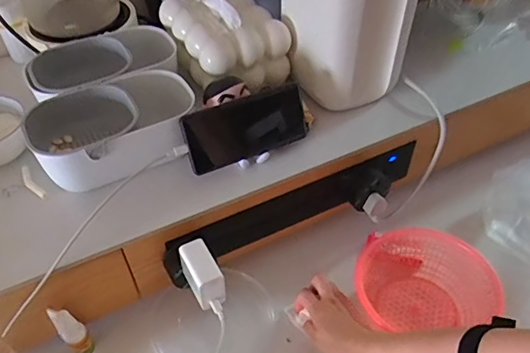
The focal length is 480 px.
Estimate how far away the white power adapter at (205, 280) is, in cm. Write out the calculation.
Edge pixels: (187, 242), (221, 309)
True size ≈ 8.9 cm
Apparent size = √((221 - 187)² + (309 - 242)²) = 75 px
Distance from the camera = focal length · true size / apparent size = 480 · 8.9 / 75 = 57.0 cm
